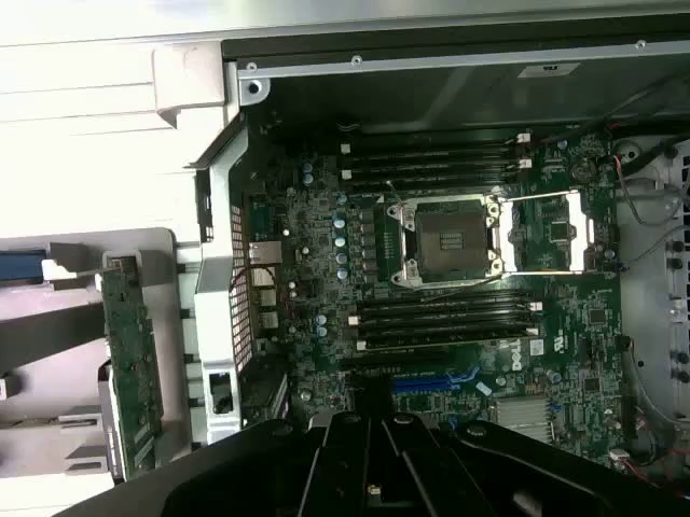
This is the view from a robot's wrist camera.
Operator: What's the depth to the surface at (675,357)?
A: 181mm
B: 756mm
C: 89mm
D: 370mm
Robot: D
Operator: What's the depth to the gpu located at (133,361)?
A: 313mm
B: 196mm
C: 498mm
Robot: A
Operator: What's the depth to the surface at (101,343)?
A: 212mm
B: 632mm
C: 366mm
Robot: C
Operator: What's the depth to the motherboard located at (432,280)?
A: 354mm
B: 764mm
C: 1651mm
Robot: A
